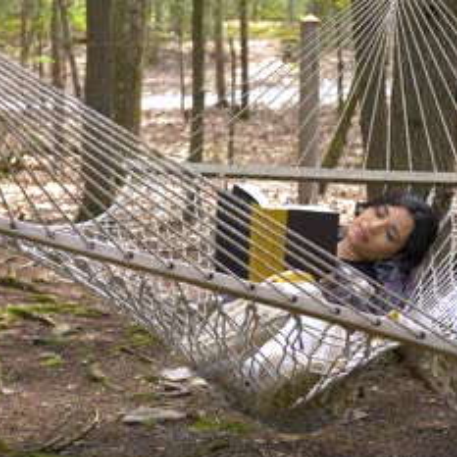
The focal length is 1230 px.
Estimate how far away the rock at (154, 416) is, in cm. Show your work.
Edges: (123, 415), (187, 415)
True size ≈ 16.1 cm
Size in the image = 187 - 123 = 64 px
Depth = focal length × true size / size in the image = 1230 × 16.1 / 64 = 309.4 cm
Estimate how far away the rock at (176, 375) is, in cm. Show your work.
Edges: (161, 376), (192, 372)
True size ≈ 9.0 cm
Size in the image = √((192 - 161)² + (376 - 372)²) = 31 px
Depth = focal length × true size / size in the image = 1230 × 9.0 / 31 = 357.1 cm
